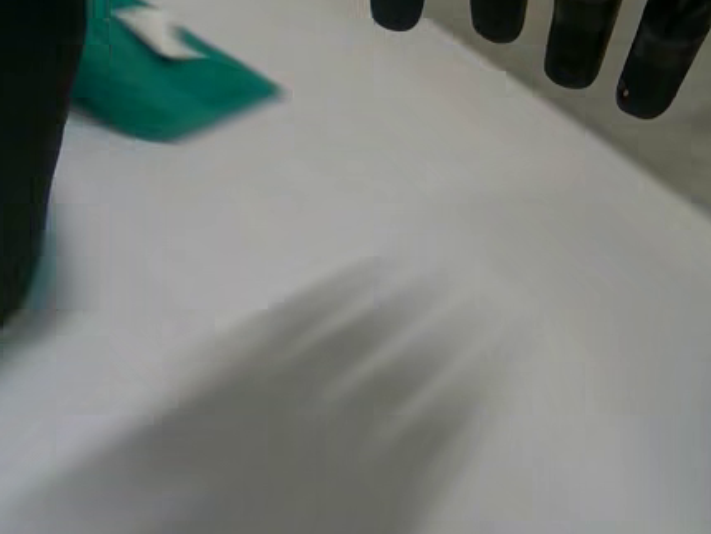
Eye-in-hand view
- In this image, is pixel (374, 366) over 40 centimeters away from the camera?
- No
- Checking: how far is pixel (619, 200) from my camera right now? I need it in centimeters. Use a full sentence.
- Pixel (619, 200) lies at roughly 54.1 centimeters from the camera.
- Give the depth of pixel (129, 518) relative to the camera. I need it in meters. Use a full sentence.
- The depth of pixel (129, 518) is 0.181 meters.
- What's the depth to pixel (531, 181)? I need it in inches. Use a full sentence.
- Pixel (531, 181) appears at a camera distance of 19.2 inches.
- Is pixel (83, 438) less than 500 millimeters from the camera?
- Yes
